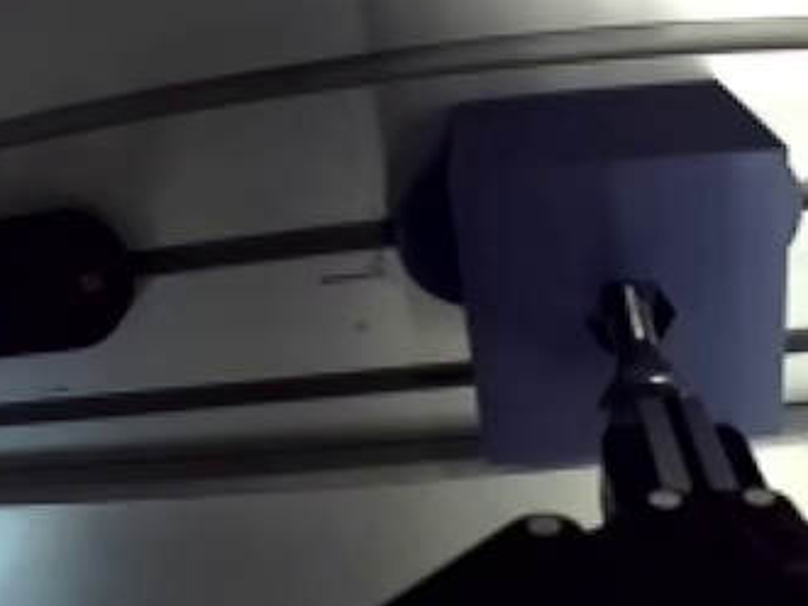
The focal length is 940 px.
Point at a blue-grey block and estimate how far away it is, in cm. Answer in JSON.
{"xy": [618, 182], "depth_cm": 19.7}
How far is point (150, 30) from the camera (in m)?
0.24
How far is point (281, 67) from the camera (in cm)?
26.0
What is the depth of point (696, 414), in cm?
16.8
